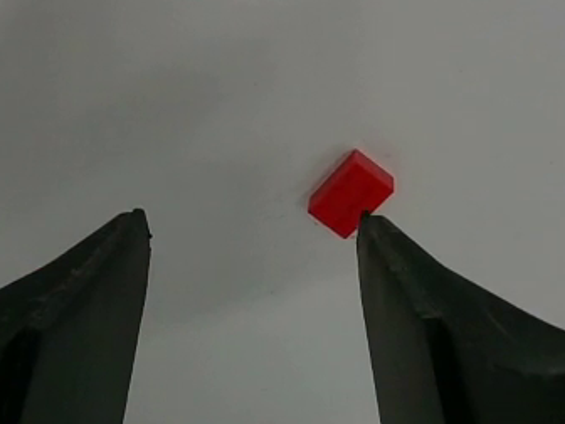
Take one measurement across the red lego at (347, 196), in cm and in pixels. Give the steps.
Actual size ≈ 2.6 cm
Endpoints: (322, 222), (378, 166)
Size in the image = √((378 − 322)² + (222 − 166)²) = 79 px
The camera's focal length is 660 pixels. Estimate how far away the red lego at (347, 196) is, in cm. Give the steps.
Distance = focal length × actual size / size in the image = 660 × 2.6 / 79 = 21.7 cm
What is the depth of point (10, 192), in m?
0.234
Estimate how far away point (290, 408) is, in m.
0.259
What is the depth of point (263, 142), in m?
0.211
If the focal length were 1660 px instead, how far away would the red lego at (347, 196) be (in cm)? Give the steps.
Distance = focal length × actual size / size in the image = 1660 × 2.6 / 79 = 54.6 cm
